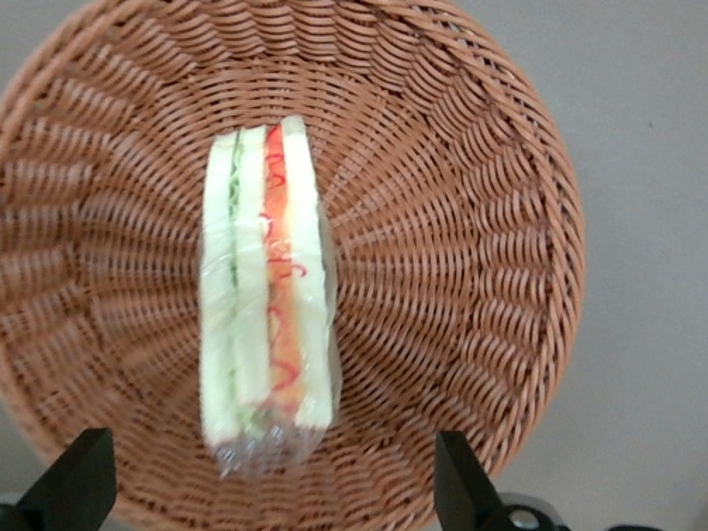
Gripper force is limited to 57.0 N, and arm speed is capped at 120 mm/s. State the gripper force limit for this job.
The gripper force is limited to 57.0 N.
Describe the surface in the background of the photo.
It is a plain, smooth grey surface.
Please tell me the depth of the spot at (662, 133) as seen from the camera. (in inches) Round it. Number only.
12
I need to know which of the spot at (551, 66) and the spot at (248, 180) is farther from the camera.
spot at (551, 66)
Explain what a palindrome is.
A palindrome is a word or phrase that reads the same forwards and backwards.
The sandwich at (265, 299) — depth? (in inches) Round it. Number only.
8
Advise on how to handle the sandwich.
Grip it gently to avoid squashing it.
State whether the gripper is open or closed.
It is open.
